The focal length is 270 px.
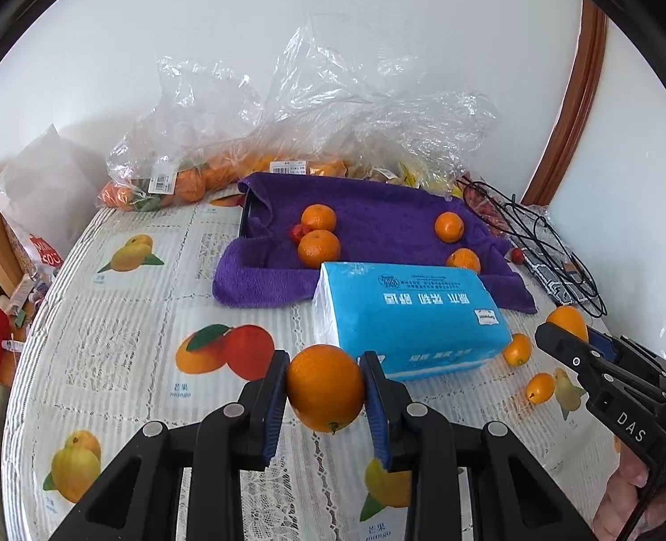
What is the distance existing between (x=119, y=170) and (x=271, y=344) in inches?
11.92

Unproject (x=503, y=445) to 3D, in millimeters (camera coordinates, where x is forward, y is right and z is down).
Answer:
(52, 47, 46)

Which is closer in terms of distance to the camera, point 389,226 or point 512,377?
point 512,377

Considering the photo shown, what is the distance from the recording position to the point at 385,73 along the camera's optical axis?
0.295m

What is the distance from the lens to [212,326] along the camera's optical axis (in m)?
0.214

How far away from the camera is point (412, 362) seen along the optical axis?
177mm

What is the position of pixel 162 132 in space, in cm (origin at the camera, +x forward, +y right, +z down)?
(24.2, -19.4, -16.4)

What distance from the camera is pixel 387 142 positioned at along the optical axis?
1.200 feet

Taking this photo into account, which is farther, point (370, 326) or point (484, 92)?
point (484, 92)

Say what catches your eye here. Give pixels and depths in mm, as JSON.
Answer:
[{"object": "blue tissue pack", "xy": [409, 318], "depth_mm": 181}, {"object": "purple towel", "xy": [373, 212], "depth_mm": 395}]

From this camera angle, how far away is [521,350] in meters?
0.223

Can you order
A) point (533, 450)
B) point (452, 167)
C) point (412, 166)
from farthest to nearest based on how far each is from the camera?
point (412, 166) > point (452, 167) > point (533, 450)

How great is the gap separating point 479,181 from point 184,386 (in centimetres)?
59.2

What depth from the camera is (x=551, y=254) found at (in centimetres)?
42.3

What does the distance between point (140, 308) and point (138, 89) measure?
0.408 meters

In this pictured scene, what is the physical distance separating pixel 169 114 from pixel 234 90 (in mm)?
80

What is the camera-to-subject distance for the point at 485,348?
7.36 inches

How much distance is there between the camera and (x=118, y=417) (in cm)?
13.4
